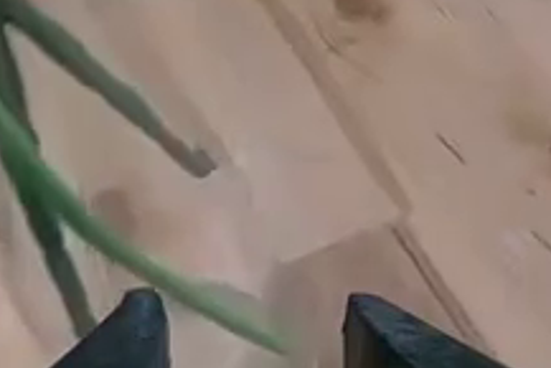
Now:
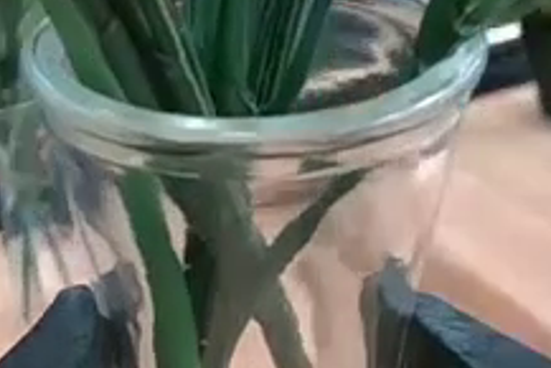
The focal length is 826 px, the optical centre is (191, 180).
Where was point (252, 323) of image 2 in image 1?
moved
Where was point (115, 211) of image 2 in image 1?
moved
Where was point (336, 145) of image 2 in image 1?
moved
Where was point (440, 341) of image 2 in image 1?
on the gripper
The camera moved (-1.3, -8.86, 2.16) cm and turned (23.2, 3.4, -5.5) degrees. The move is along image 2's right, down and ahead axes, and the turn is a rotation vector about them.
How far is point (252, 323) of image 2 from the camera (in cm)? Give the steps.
Same point in image 1: it moved, so can't triangulate
Estimated depth ~ 8.3 cm
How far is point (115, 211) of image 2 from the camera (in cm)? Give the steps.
Same point in image 1: it moved, so can't triangulate
Estimated depth ~ 8.1 cm
